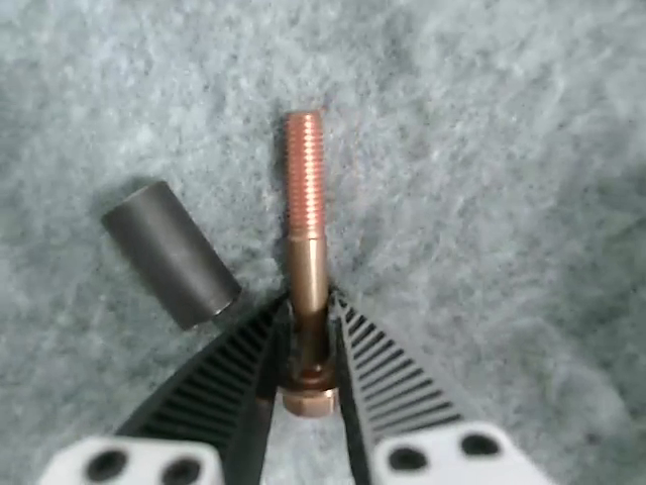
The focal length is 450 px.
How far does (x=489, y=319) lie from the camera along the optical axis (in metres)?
0.120

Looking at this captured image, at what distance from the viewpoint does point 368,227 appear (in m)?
0.115

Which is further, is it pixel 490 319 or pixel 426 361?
pixel 490 319

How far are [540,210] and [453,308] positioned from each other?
32 mm

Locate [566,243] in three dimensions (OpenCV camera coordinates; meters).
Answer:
(0.060, 0.000, 0.113)

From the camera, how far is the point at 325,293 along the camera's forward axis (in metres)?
0.116

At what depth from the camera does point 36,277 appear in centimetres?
12.5

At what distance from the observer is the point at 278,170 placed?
0.113 meters

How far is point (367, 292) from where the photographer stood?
12.0 centimetres

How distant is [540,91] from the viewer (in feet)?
0.341

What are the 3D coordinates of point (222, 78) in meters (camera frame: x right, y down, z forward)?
(-0.024, -0.039, 0.108)

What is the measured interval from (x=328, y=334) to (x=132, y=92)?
0.252ft

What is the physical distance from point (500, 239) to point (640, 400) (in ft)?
0.202

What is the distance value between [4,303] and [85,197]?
41 mm

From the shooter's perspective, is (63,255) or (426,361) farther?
(63,255)

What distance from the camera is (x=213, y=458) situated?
71mm

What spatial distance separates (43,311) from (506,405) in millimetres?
131

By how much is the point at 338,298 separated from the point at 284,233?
22mm

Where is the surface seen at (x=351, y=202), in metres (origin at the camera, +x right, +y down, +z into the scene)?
(0.007, -0.010, 0.114)

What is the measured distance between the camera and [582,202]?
11.0cm
